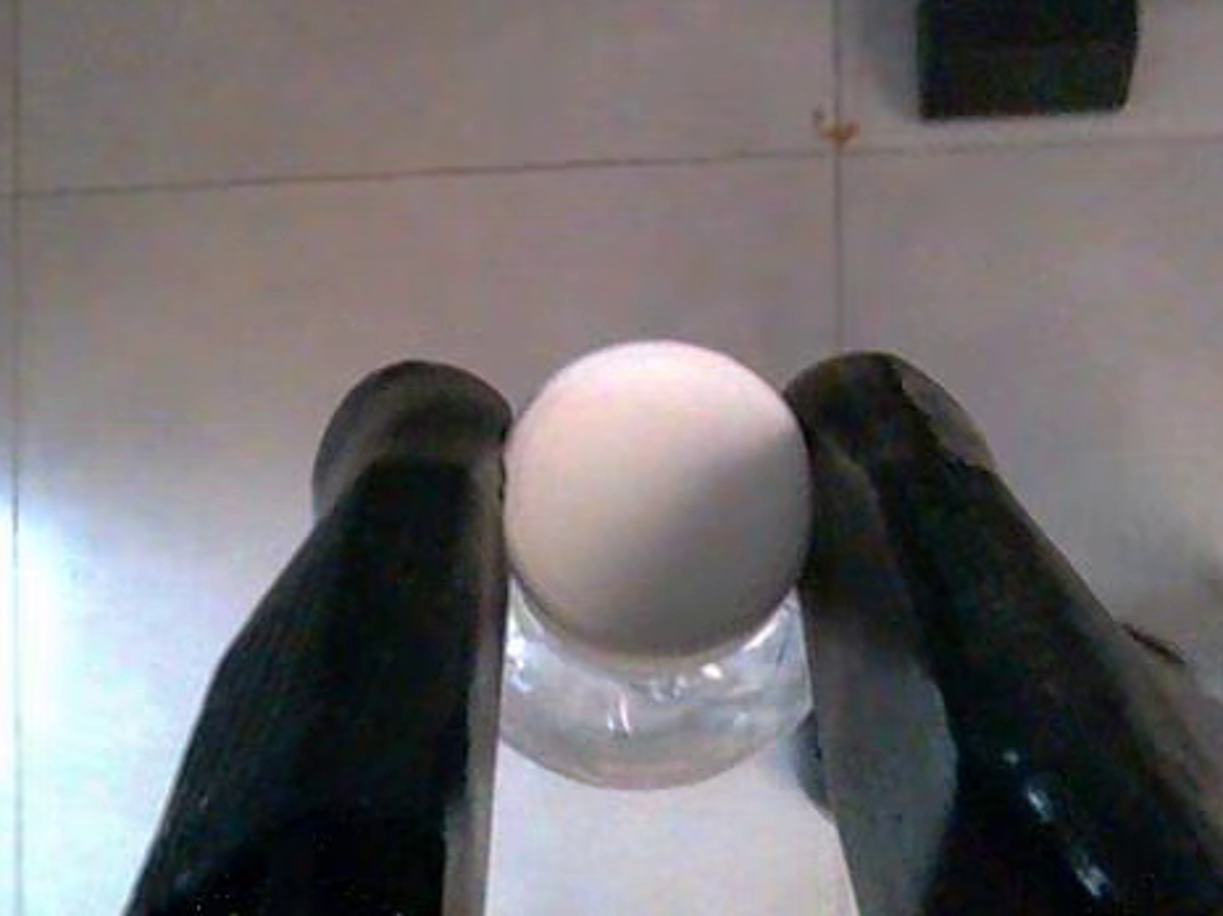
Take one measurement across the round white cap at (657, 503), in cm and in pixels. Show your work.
Real size ≈ 2.6 cm
Edge pixels: (657, 343), (657, 656)
Apparent size = 656 − 343 = 313 px
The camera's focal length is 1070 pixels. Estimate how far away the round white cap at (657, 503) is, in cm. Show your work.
Depth = focal length × real size / apparent size = 1070 × 2.6 / 313 = 8.9 cm
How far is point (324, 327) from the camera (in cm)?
68.7
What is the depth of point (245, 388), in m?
0.697
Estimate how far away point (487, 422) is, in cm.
8.8
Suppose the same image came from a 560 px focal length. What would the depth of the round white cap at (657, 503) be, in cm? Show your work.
Depth = focal length × real size / apparent size = 560 × 2.6 / 313 = 4.7 cm
